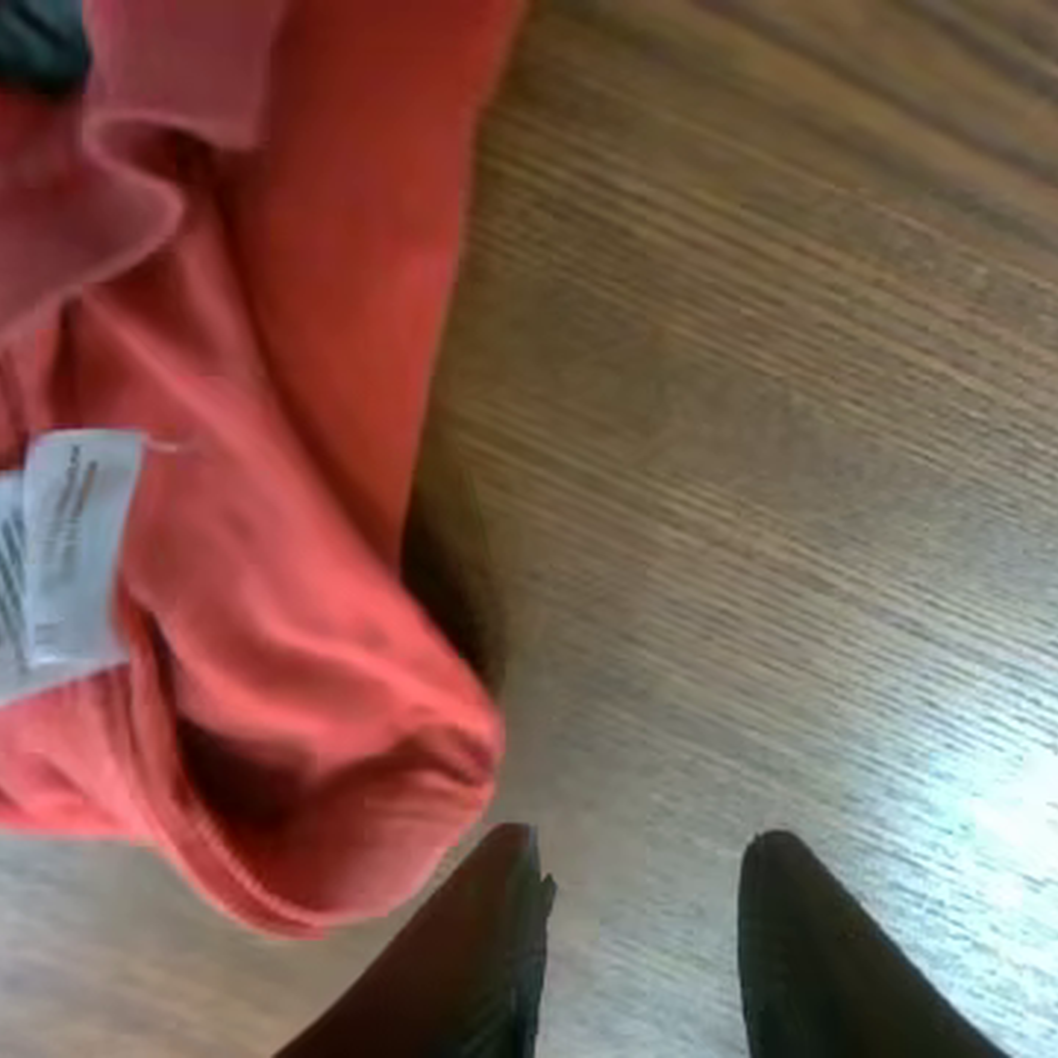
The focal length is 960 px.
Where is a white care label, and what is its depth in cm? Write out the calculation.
Pixel: (16, 542)
Edge pixels: (13, 471), (86, 673)
Apparent span = √((86 - 13)² + (673 - 471)²) = 215 px
True span ≈ 3.7 cm
Distance = focal length · true span / apparent span = 960 · 3.7 / 215 = 16.5 cm
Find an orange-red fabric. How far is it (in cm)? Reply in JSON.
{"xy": [148, 260], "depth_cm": 14.7}
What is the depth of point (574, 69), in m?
0.153
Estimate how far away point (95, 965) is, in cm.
23.7
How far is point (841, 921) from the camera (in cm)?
7.2
